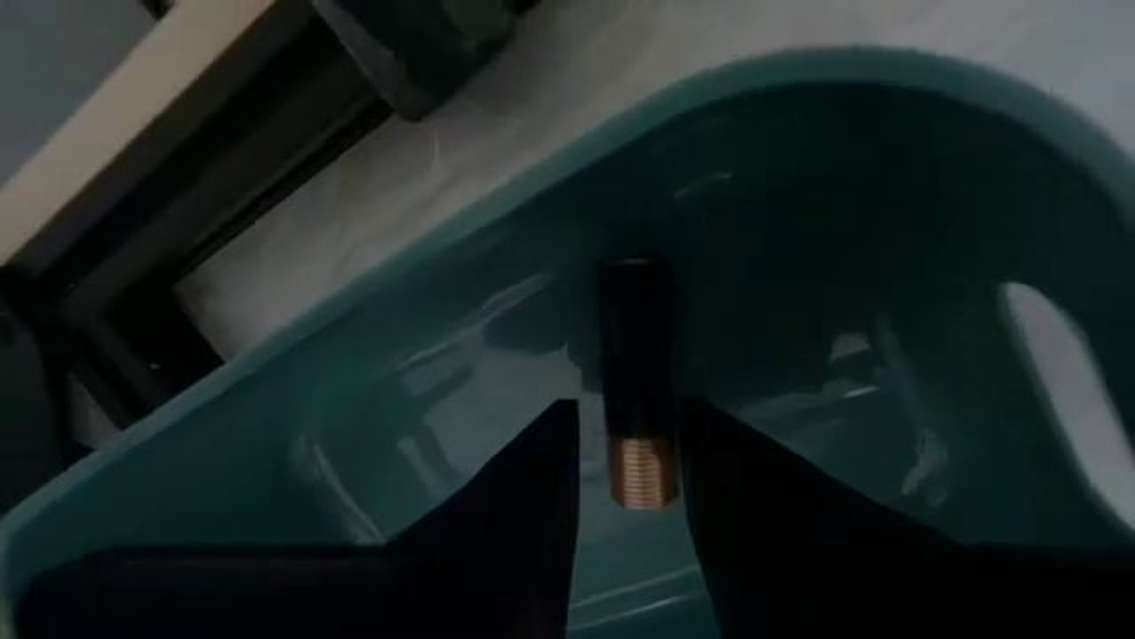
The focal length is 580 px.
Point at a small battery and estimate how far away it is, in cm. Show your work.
Position in the image: (635, 277)
Edge pixels: (636, 258), (641, 508)
Apparent span = √((641 - 636)² + (508 - 258)²) = 250 px
Actual span ≈ 4.7 cm
Distance from the camera = focal length × actual span / apparent span = 580 × 4.7 / 250 = 10.9 cm
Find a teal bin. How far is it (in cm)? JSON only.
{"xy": [857, 187], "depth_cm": 8.6}
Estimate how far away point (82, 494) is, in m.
0.081
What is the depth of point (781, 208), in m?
0.097
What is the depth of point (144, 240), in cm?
11.3
